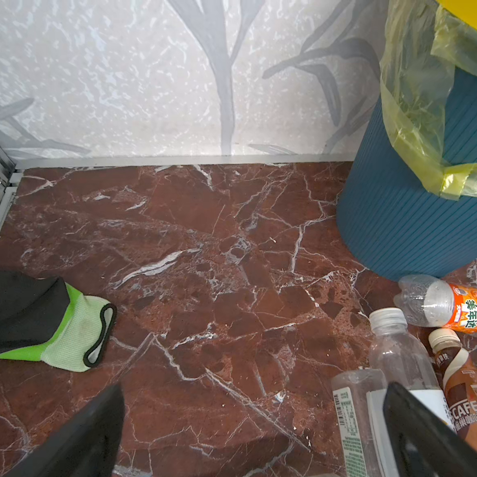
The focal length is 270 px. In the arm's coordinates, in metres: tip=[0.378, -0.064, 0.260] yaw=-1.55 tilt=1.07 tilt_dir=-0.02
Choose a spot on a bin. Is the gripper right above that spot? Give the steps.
Bin: at (422, 220)
Where the gripper would land: (233, 431)
Offset right in the image ~ 0.198 m
Offset up in the image ~ 0.176 m
Image right, in the arm's axes = (cos(yaw), sin(yaw)) = (cos(-1.55), sin(-1.55)) = (0.021, -1.000)
Image up, in the arm's axes = (-sin(yaw), cos(yaw)) = (1.000, 0.021)
Move = offset right * image right + offset up * image up = 0.198 * (0.021, -1.000) + 0.176 * (1.000, 0.021) = (0.180, -0.194) m
Goal = tip + move = (0.378, -0.064) + (0.180, -0.194) = (0.558, -0.258) m
Distance to move = sqrt(0.180**2 + (-0.194)**2) = 0.265 m
Lined up (within 0.02 m)? 0.265 >= 0.02, so no
